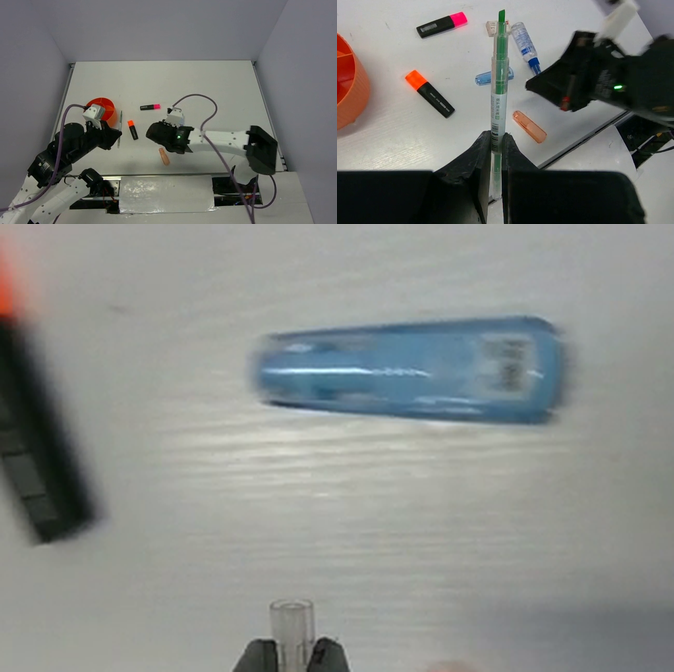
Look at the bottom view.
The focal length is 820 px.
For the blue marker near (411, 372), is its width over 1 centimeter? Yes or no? Yes
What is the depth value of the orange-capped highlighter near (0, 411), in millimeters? 263 millimeters
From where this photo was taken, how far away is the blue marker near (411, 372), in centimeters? 21.6 centimeters
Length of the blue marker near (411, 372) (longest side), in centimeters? 8.8 centimeters
